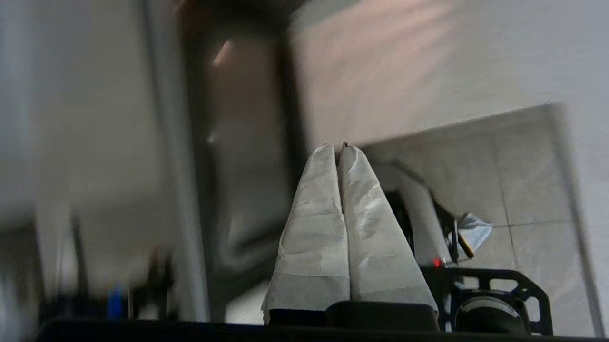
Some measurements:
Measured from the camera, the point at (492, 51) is 15.2 inches away.
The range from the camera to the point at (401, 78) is 17.2 inches.
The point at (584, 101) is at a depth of 13.8 inches.
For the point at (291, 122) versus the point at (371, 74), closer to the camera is the point at (371, 74).
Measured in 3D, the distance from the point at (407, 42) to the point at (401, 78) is 2.0 inches.
